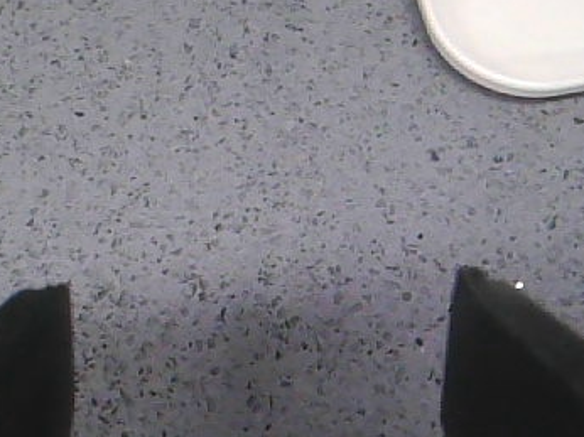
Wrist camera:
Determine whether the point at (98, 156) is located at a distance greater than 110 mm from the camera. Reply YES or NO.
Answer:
YES
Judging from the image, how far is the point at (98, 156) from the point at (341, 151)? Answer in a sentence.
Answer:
The vector from the point at (98, 156) to the point at (341, 151) has a length of 7.7 cm.
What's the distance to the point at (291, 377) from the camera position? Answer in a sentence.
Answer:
The point at (291, 377) lies at roughly 23.8 cm from the camera.
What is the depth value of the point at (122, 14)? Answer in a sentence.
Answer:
Relative to the camera, the point at (122, 14) sits at a depth of 27.9 cm.
